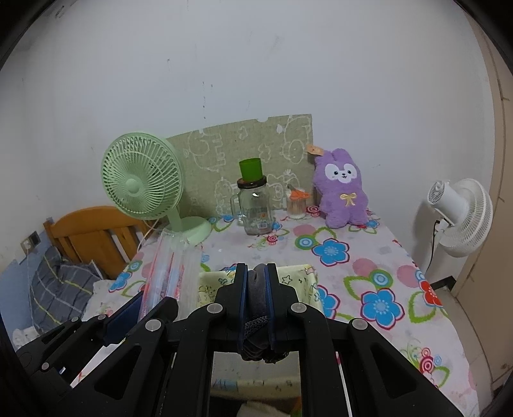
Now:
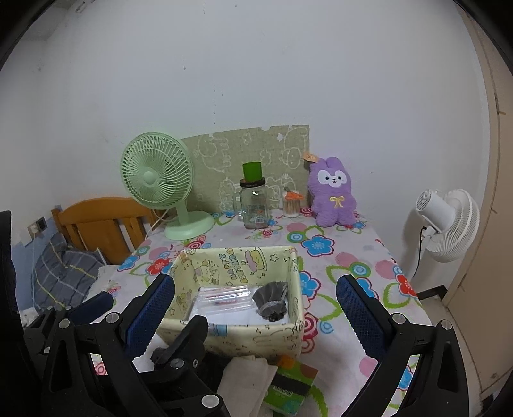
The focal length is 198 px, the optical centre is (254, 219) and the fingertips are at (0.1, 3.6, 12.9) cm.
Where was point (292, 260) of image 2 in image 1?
[311, 284]
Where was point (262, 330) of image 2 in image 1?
[283, 387]
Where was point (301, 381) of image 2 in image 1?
out of view
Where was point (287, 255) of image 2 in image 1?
[302, 275]
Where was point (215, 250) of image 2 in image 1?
[214, 273]
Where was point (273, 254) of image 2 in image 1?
[285, 276]
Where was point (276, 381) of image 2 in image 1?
out of view
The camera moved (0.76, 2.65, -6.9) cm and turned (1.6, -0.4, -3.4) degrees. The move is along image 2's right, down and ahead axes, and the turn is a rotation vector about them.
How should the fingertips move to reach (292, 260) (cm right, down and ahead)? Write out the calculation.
In image 1: (311, 284)
Lens distortion: too large to triangulate
Depth ≈ 28.2 cm
Right of the camera ≈ 5.6 cm
Down from the camera ≈ 5.9 cm
Offset = (right, down, depth) − fingertips = (5.6, 5.9, 28.2) − (0.1, 3.6, 12.9) = (5.5, 2.3, 15.3) cm
Would closing now pinch that exact spot? no
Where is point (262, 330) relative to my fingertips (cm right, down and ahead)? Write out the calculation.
In image 1: (283, 387)
Lens distortion: too large to triangulate
Depth ≈ 18.5 cm
Right of the camera ≈ 0.8 cm
Down from the camera ≈ 11.7 cm
Offset = (right, down, depth) − fingertips = (0.8, 11.7, 18.5) − (0.1, 3.6, 12.9) = (0.7, 8.1, 5.6) cm
Would closing now pinch that exact spot? no
